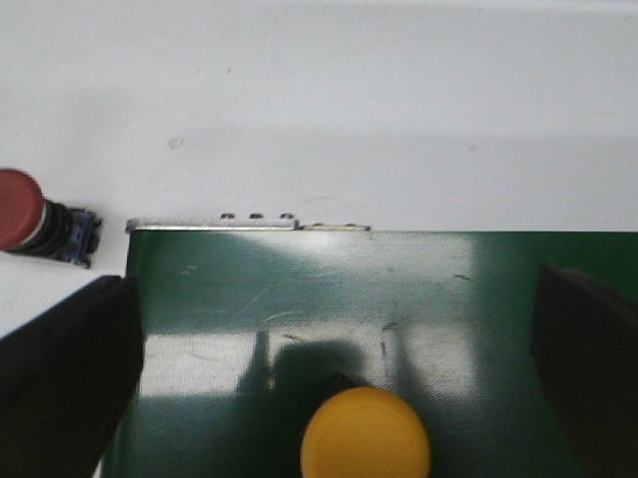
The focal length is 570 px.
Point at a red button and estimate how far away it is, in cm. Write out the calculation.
Location: (2, 201)
Opposite edges: (3, 169), (3, 249)
Size in the image = 249 - 169 = 80 px
Actual size ≈ 3.6 cm
Distance = focal length · actual size / size in the image = 570 · 3.6 / 80 = 25.6 cm
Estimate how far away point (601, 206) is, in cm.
33.0
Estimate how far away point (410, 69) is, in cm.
36.1
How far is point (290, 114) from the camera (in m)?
0.351
